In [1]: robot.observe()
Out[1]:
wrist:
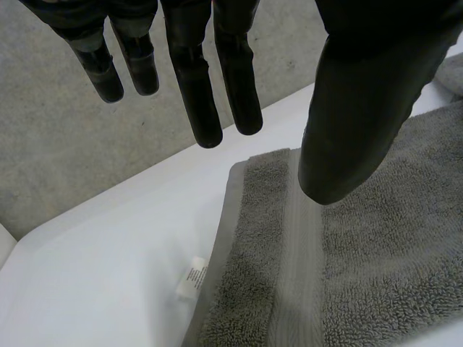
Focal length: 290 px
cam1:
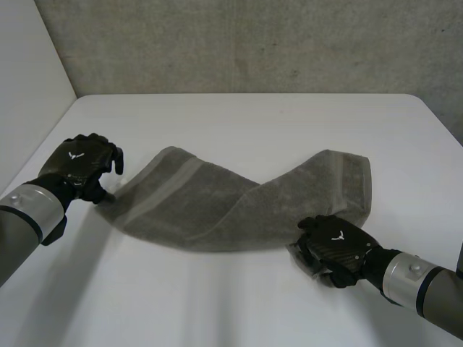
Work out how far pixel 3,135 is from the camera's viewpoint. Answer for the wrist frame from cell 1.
562 mm

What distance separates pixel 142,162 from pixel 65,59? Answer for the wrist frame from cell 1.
263 mm

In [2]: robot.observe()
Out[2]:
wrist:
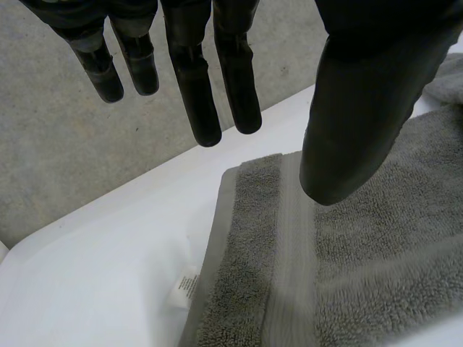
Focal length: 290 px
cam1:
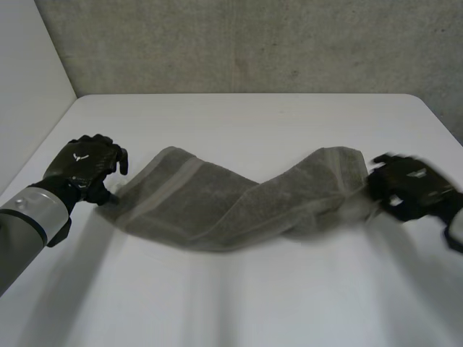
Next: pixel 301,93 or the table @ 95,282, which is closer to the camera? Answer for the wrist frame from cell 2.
the table @ 95,282

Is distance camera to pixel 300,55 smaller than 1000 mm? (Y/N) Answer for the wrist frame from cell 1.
Y

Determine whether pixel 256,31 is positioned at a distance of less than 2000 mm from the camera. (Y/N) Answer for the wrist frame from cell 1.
Y

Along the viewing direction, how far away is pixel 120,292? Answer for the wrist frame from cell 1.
308 mm

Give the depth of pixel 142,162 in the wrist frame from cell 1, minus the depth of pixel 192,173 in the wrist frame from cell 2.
129 mm

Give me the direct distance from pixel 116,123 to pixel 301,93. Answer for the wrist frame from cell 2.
487 mm

